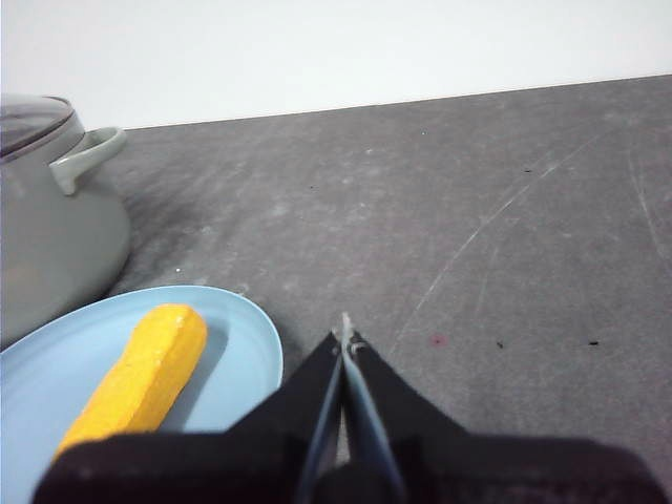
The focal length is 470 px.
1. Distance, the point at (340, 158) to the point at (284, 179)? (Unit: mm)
77 mm.
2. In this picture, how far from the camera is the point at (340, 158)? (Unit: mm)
576 mm.
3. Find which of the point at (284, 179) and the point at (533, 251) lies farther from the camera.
The point at (284, 179).
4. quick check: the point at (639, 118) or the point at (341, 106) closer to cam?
The point at (639, 118).
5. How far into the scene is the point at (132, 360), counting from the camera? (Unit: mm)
264 mm.
